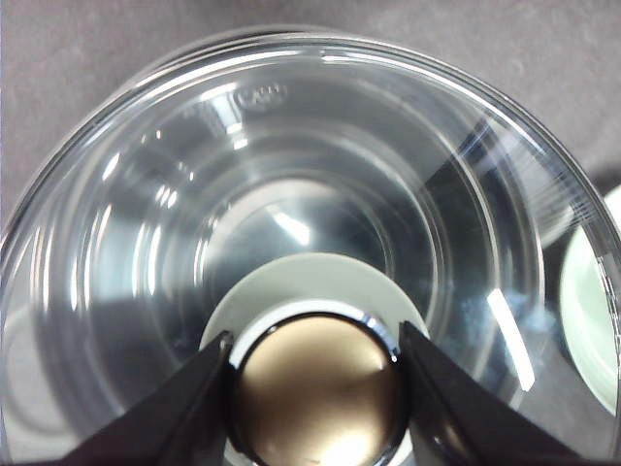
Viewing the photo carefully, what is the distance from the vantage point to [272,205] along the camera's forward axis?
0.319m

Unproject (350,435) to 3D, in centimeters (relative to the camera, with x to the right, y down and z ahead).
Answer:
(0.6, 4.2, 9.2)

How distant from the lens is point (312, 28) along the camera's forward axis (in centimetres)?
36.2

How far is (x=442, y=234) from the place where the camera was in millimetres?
280

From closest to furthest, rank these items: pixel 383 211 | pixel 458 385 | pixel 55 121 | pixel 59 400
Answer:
pixel 458 385, pixel 59 400, pixel 383 211, pixel 55 121

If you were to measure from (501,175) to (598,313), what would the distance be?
19.9cm

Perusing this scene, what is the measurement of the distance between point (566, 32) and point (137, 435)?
42.5 centimetres

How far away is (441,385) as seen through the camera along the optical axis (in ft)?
0.273

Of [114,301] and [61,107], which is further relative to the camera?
[61,107]

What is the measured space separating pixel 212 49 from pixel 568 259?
30.4cm

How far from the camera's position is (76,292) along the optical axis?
20.9 cm

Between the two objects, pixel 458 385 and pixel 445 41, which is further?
pixel 445 41

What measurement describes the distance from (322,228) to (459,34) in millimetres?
200

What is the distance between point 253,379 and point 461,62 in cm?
34.2

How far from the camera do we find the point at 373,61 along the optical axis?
183 millimetres

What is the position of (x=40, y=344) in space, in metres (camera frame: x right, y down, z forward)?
(-0.127, 0.050, 0.199)

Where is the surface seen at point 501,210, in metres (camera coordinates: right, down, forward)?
(0.095, -0.012, 0.236)

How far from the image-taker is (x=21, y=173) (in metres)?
0.348

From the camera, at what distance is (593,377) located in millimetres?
338

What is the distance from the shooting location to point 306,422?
0.303 ft

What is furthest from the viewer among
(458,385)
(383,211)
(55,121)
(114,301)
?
(55,121)

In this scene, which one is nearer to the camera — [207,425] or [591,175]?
[207,425]

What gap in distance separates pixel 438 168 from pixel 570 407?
0.229 metres
